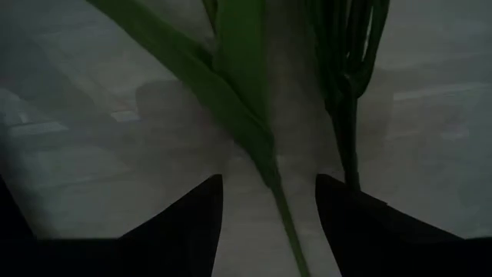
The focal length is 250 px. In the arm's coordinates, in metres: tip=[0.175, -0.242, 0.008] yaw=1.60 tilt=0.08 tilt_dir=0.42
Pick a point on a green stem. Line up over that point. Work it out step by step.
Green stem: pixel (261, 146)
Spot straight below the gripper: (269, 179)
Offset right in the picture ≈ -0.005 m
Offset up in the picture ≈ 0.017 m
Picture right, in the arm's axes = (cos(yaw), sin(yaw)) = (cos(1.60), sin(1.60)) = (-0.029, 1.000)
Picture up, in the arm's axes = (-sin(yaw), cos(yaw)) = (-1.000, -0.029)
Move = offset right * picture right + offset up * picture up = -0.005 * (-0.029, 1.000) + 0.017 * (-1.000, -0.029) = (-0.017, -0.005) m
New position = tip + move = (0.175, -0.242) + (-0.017, -0.005) = (0.158, -0.247) m
Distance to move = sqrt((-0.017)^2 + (-0.005)^2) = 0.018 m
Lined up to begin with (within 0.02 m)? 0.018 < 0.02, so yes
